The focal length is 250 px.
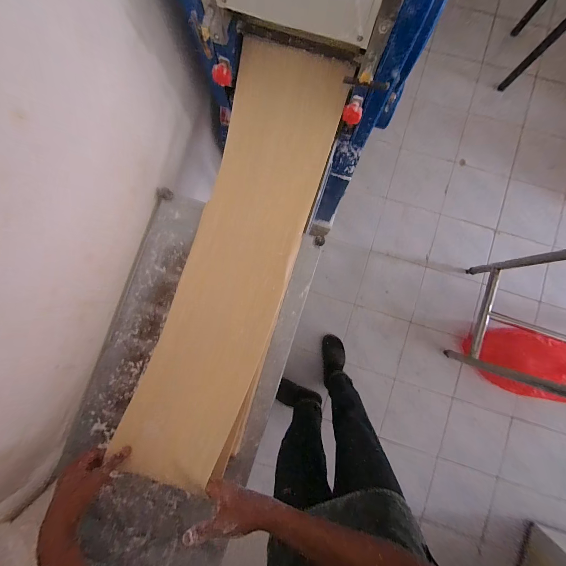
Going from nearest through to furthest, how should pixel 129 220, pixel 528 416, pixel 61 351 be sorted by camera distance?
pixel 61 351
pixel 129 220
pixel 528 416

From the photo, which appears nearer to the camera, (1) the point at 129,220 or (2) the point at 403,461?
(1) the point at 129,220

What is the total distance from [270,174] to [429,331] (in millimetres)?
1194

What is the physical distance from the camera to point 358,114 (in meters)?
0.464

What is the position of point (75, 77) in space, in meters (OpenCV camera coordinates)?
(-0.283, -0.280, 0.343)

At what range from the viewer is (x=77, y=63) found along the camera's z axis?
34.1 centimetres

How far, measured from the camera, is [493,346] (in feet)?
4.191

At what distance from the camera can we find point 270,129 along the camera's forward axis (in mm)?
537

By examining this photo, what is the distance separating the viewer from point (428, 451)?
1258 mm

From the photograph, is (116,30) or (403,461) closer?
(116,30)

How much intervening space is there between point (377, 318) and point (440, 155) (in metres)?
0.967

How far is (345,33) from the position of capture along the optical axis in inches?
14.03

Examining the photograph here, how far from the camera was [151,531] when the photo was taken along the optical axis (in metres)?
0.516

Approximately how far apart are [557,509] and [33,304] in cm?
227.6

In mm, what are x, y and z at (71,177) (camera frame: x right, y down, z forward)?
(-317, -158, 378)

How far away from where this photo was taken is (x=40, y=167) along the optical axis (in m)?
0.330

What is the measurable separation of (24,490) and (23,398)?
19.9cm

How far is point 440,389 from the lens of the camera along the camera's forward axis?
1298 millimetres

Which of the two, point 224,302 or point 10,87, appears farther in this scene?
point 224,302

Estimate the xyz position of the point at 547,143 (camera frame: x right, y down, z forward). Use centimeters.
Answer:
(155.2, -82.0, 147.3)

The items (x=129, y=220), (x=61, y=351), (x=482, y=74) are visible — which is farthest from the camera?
(x=482, y=74)

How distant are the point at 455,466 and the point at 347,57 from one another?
1738mm

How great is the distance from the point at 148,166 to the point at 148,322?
1.085 ft
